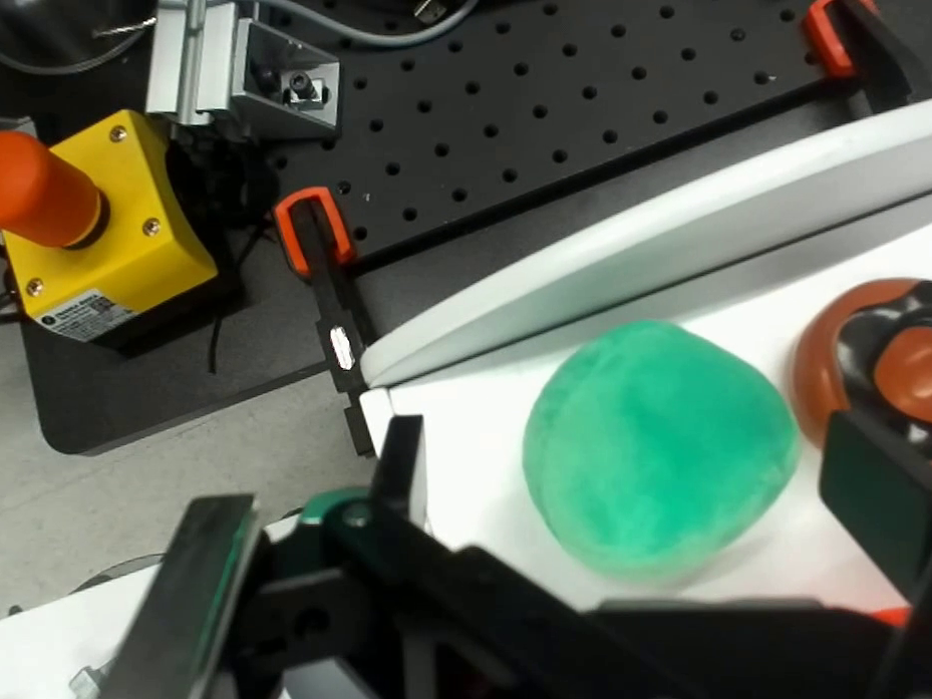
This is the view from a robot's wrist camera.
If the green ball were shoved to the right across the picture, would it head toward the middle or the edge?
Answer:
The edge
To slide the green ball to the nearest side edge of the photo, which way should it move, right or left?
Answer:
Right
